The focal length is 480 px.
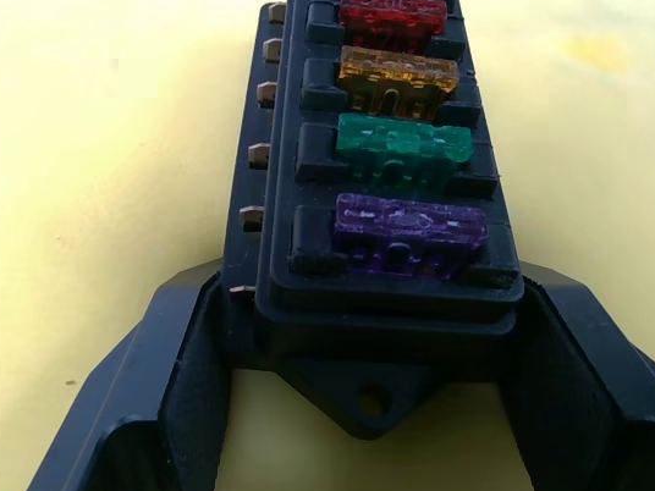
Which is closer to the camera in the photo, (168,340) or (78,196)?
(168,340)

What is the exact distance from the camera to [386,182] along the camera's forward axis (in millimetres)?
80

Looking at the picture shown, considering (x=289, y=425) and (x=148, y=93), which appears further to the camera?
(x=148, y=93)

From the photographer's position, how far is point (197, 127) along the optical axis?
0.392 feet

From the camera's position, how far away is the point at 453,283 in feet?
0.233

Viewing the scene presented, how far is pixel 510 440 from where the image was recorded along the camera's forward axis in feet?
0.275

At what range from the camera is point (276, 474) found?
0.083 m

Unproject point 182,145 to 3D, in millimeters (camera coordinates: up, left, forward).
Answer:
(24, 35, 116)

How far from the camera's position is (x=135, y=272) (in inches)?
3.83

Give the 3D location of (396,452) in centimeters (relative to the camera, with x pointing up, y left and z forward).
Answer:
(-3.6, -1.2, 8.5)

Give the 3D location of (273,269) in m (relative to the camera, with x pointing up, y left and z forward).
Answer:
(-0.003, 0.008, 0.068)

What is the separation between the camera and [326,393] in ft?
0.253

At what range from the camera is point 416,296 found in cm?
6.9

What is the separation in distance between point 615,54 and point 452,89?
0.349 ft

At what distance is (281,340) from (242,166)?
1.49 inches

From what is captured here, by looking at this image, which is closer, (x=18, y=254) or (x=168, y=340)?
(x=168, y=340)

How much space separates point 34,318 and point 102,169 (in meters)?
0.038

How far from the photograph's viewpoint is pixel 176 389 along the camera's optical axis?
2.36 inches

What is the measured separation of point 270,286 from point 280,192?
0.62 inches

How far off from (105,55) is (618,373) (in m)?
0.141

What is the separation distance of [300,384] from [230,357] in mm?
12
